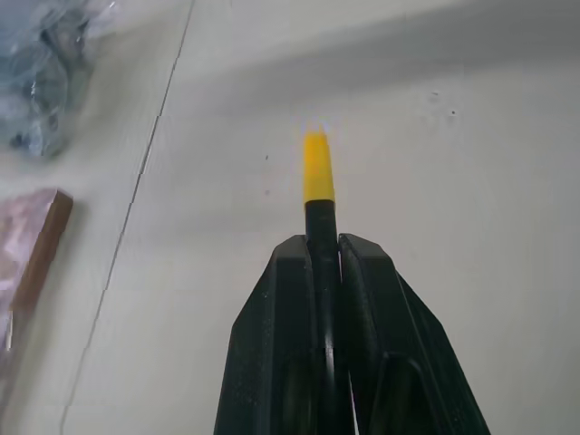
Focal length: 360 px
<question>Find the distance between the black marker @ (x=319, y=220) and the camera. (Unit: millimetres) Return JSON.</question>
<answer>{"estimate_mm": 99}</answer>
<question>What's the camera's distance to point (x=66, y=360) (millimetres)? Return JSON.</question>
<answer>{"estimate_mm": 212}</answer>
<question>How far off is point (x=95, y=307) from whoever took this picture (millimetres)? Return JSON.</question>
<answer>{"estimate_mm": 226}</answer>
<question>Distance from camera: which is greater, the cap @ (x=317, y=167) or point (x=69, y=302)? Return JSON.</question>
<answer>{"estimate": "point (x=69, y=302)"}</answer>
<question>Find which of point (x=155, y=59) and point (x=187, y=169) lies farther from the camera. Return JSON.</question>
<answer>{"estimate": "point (x=155, y=59)"}</answer>
